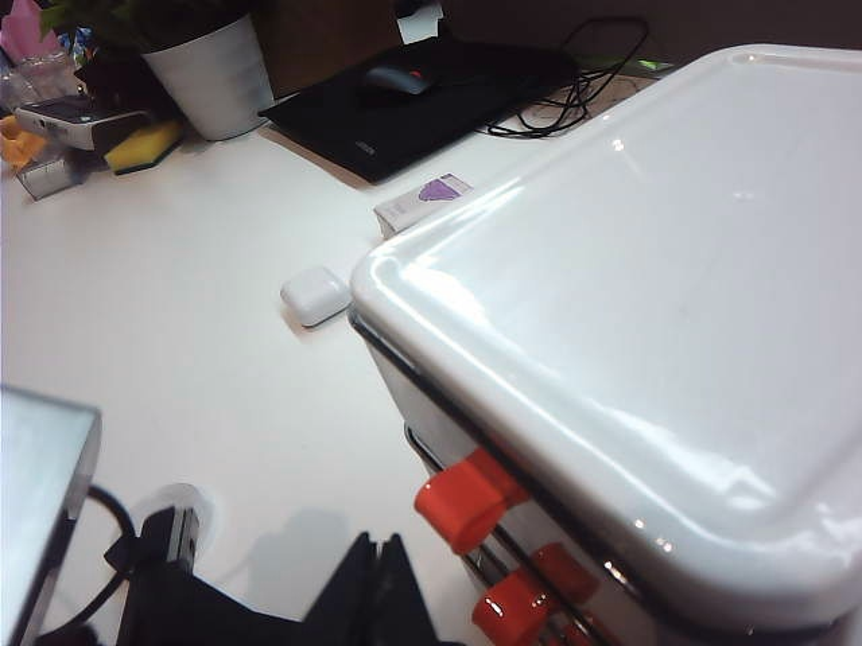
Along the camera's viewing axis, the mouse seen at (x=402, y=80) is 72 centimetres out.
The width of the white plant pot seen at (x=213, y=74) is 13 centimetres.
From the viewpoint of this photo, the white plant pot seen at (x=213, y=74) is 84 centimetres away.
